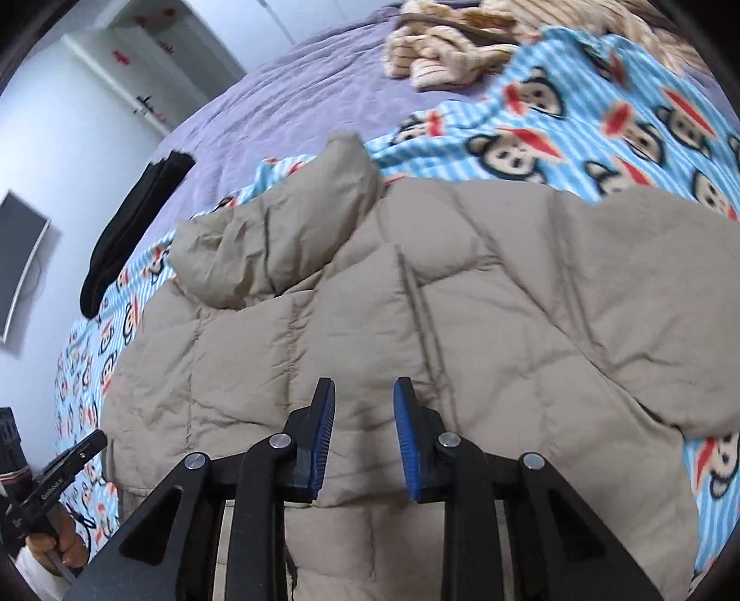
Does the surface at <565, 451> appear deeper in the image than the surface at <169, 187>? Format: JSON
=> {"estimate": false}
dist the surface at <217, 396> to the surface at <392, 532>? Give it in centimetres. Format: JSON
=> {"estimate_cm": 14.5}
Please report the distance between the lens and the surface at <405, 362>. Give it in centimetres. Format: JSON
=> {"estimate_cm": 14.5}
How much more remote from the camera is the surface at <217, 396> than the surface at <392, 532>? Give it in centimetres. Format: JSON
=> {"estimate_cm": 5.3}
